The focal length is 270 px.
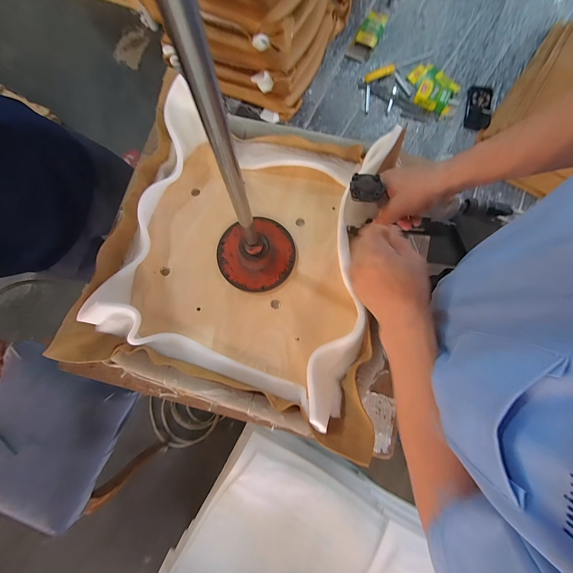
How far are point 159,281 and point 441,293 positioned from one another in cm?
46.9

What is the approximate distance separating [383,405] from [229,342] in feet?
1.034

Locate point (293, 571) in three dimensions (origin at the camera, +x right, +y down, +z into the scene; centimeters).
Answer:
(2.5, 96.6, 93.2)

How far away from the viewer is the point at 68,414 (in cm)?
88.5

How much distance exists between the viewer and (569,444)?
0.151m

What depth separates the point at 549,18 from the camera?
1.037 metres

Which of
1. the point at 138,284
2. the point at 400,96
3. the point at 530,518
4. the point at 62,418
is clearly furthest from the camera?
the point at 400,96

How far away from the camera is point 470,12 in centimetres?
105.4

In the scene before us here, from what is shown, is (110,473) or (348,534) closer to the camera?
(348,534)

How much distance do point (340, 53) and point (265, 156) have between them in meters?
0.801

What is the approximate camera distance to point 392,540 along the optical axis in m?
0.918

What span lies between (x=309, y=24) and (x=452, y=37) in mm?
580

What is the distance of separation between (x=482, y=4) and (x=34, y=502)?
2269mm

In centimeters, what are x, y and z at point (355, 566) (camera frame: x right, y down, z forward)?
(22.5, 90.7, 89.1)

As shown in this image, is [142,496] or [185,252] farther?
[142,496]

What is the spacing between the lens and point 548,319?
0.617 ft

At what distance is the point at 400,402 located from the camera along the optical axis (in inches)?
12.87

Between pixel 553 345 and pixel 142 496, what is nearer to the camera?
pixel 553 345

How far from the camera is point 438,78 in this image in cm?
98.3

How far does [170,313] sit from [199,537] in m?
0.890

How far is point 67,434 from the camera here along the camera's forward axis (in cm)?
86.9

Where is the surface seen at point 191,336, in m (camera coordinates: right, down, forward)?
(-0.174, 0.091, 0.503)

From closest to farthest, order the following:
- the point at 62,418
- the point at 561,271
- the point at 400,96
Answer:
the point at 561,271 < the point at 62,418 < the point at 400,96
